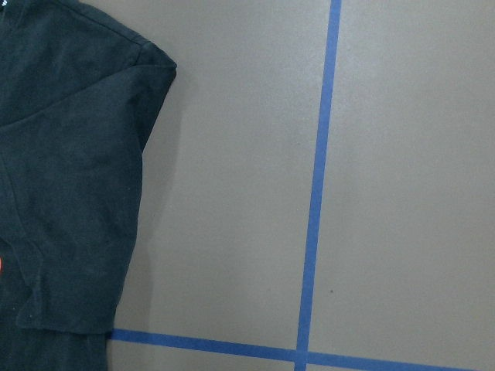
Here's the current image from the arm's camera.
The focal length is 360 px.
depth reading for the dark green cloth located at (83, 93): 32.6 centimeters
